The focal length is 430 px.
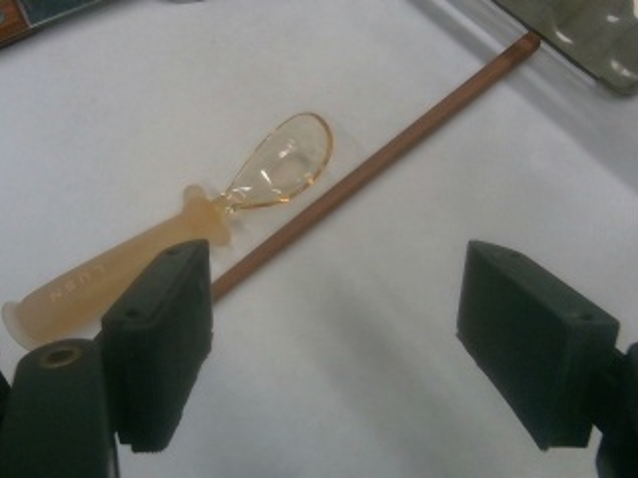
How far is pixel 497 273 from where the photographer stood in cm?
8.6

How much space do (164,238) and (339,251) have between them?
6.4cm

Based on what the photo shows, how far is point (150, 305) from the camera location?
0.070 m

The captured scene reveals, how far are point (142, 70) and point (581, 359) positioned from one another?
0.185 metres

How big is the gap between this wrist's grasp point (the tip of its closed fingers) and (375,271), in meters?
0.050

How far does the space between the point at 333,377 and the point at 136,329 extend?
99 millimetres

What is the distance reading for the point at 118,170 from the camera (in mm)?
169

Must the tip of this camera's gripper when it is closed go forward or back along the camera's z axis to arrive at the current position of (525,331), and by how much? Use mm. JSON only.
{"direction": "back", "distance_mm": 35}

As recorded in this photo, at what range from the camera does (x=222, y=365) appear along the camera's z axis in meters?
0.152

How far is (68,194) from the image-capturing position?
16.7 centimetres

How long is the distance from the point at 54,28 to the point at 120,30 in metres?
0.030

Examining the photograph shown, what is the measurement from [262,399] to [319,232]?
0.207 feet

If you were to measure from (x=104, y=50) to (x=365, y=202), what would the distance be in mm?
131

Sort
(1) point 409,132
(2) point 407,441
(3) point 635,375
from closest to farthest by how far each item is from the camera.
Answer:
(3) point 635,375 → (2) point 407,441 → (1) point 409,132

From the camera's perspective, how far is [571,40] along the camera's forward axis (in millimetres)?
168

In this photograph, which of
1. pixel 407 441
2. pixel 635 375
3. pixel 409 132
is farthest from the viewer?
pixel 409 132

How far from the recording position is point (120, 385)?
0.215ft

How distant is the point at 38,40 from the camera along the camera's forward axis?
18.5 cm

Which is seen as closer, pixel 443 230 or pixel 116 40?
pixel 443 230

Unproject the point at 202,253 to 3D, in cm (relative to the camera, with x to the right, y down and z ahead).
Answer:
(-2.5, 0.3, 9.3)

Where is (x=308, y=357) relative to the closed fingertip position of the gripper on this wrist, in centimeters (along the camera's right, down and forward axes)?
(-0.7, 3.5, 4.0)

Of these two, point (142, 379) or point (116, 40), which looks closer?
point (142, 379)

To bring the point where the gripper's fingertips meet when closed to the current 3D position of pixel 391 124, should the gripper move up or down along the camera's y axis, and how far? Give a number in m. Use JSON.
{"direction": "up", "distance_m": 0.052}

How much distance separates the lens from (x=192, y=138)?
0.173 metres

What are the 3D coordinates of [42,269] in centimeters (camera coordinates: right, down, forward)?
(-10.6, 1.2, 16.0)

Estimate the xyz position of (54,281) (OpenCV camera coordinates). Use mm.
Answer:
(-91, 15, 143)

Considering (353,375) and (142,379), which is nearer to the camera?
(142,379)
